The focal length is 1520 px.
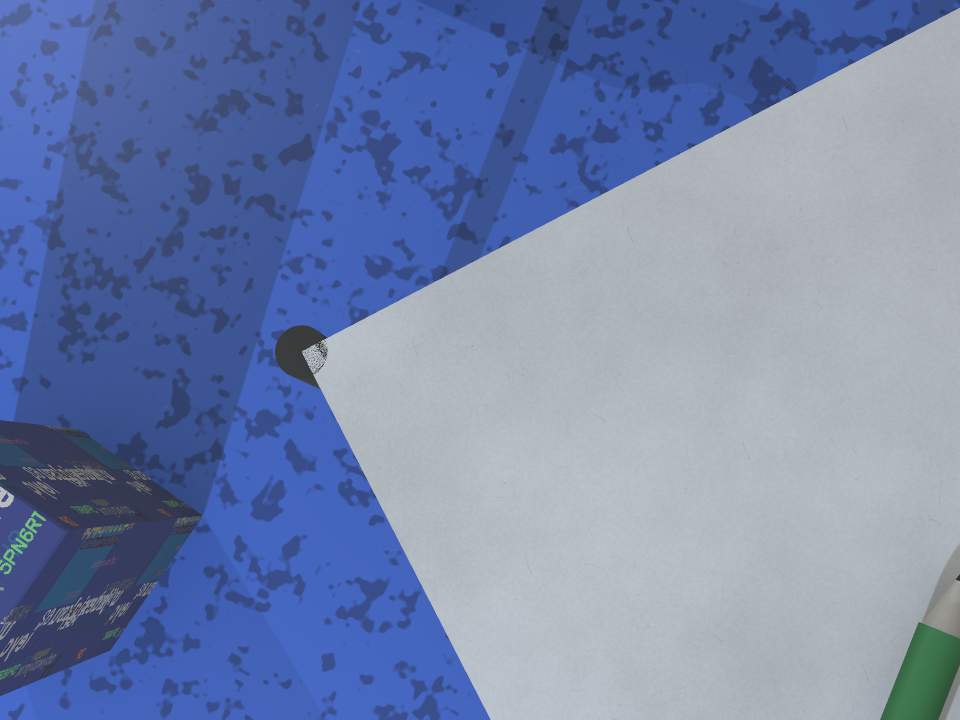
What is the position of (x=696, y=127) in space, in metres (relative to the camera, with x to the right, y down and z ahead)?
(0.098, -0.105, 0.686)

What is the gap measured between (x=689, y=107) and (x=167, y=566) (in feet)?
1.025

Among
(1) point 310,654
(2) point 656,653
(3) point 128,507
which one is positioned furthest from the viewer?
(1) point 310,654

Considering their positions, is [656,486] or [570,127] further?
[570,127]

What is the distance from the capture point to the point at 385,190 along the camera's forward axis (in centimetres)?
68.8

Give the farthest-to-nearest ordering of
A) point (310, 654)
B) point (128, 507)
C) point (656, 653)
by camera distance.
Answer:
point (310, 654) > point (128, 507) > point (656, 653)

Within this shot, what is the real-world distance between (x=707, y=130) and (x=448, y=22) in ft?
0.420

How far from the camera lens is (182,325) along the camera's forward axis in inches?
26.98

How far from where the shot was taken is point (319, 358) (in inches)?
14.30

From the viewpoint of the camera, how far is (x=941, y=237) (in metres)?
0.362

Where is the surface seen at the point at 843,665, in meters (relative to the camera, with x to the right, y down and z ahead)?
(0.085, 0.071, 0.354)

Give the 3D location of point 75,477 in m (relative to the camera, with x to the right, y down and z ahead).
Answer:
(-0.151, 0.044, 0.567)

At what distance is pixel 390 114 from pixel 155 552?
0.222 metres

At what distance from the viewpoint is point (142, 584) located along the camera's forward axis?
2.121ft

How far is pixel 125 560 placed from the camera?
0.583 metres

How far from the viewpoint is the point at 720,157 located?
0.365 m

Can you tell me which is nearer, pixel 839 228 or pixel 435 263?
pixel 839 228

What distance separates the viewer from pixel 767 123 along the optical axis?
36.5cm

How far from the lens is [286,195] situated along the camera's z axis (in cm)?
68.9

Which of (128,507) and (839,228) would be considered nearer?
(839,228)

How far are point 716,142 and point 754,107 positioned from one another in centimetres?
33.4

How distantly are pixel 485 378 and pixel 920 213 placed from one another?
111 mm

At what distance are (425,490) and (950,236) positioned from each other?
139 millimetres
